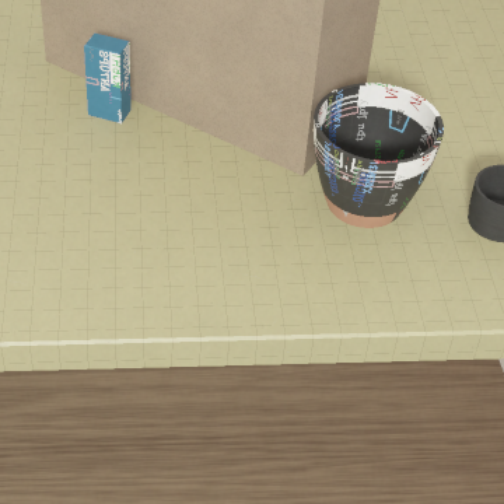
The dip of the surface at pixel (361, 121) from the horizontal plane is 79°.
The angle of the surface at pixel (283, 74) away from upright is 0°.
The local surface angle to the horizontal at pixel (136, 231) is 0°.
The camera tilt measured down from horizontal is 45°.
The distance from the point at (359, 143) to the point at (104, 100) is 20 centimetres.
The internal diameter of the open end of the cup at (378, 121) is 8 centimetres.
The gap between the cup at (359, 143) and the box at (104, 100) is 16 centimetres.
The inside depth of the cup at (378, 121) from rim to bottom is 7 centimetres.
